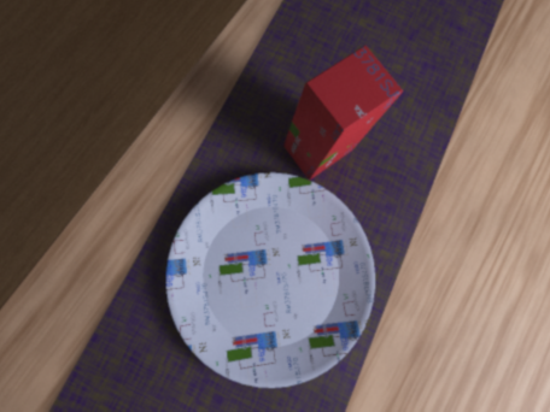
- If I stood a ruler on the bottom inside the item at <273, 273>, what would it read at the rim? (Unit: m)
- About 0.011 m
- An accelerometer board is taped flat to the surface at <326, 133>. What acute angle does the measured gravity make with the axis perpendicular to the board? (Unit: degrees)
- About 90 deg
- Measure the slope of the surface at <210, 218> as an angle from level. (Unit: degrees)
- About 22 deg
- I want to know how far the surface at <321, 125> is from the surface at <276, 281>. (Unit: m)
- About 0.148 m
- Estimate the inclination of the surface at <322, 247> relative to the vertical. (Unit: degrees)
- About 90 deg
